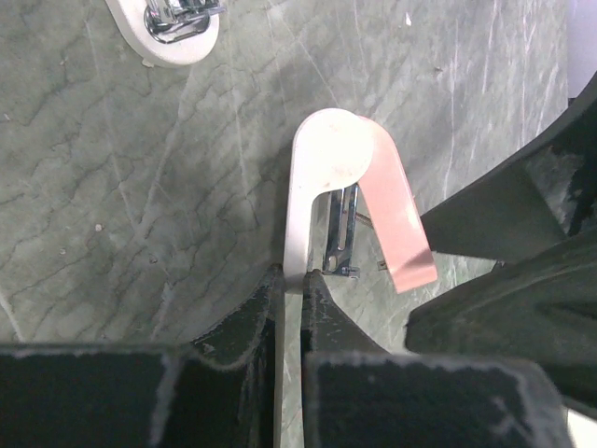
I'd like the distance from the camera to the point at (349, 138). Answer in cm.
12.9
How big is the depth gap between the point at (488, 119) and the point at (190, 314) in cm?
14.0
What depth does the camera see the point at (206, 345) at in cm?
7.7
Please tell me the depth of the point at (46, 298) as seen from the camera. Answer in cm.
10.5
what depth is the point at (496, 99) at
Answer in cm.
28.0
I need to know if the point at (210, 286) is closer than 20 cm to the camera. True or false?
true
